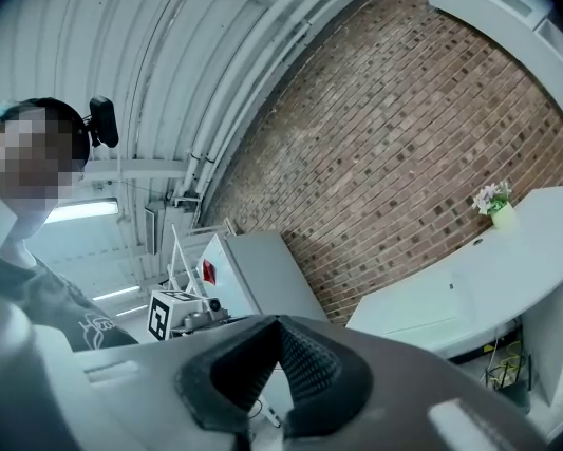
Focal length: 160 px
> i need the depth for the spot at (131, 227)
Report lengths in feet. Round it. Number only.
7
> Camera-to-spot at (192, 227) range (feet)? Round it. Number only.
8
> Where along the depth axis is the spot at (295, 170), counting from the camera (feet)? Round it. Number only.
4
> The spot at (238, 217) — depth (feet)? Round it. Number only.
6
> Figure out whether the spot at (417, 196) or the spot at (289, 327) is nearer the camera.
spot at (289, 327)
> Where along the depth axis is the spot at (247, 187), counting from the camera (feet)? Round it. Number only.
5
